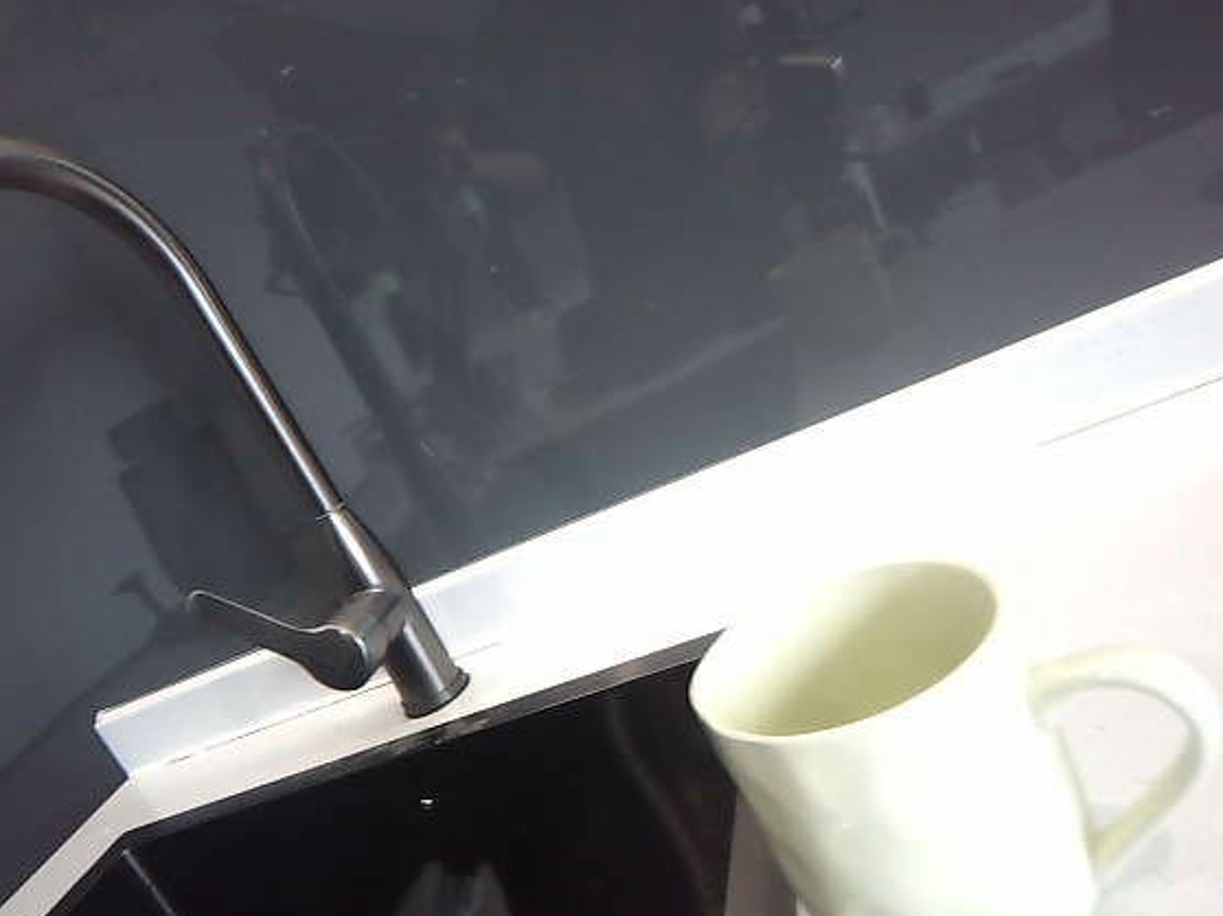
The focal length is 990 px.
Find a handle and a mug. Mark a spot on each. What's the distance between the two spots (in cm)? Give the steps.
Handle: at (1153, 673), depth ≈ 23.0 cm
Mug: at (969, 811), depth ≈ 24.4 cm
Difference in the image plane ≈ 5.1 cm
Depth difference = 24.4 - 23.0 = 1.4 cm
Total distance = √(difference in the image plane² + depth difference²) = √(5.1² + 1.4²) = 5.3 cm
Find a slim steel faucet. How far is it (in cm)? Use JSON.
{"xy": [380, 625], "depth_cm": 59.9}
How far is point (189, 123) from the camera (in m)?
0.621
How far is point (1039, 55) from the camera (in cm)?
51.0
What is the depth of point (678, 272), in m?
0.590
